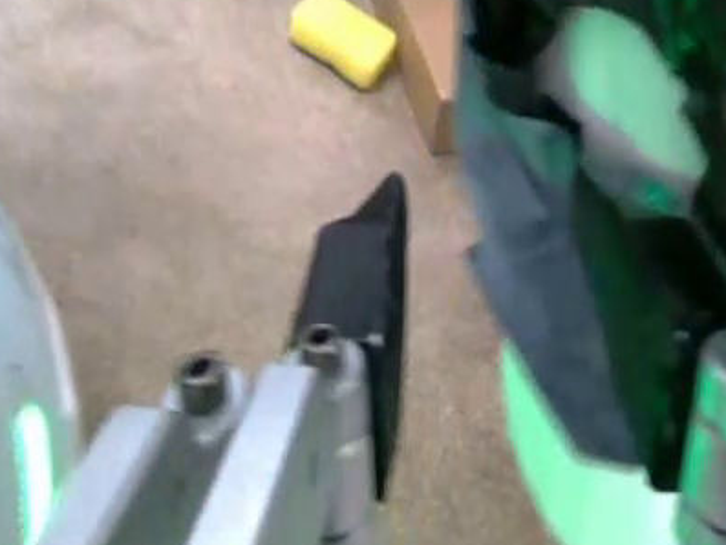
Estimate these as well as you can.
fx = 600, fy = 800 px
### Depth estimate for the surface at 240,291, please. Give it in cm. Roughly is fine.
About 50 cm from the camera.

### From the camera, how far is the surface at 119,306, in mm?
478 mm or so.

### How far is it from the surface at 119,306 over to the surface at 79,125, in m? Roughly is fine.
Somewhere around 0.17 m.

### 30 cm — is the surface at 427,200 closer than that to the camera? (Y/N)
N

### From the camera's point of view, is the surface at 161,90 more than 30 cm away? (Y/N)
Y

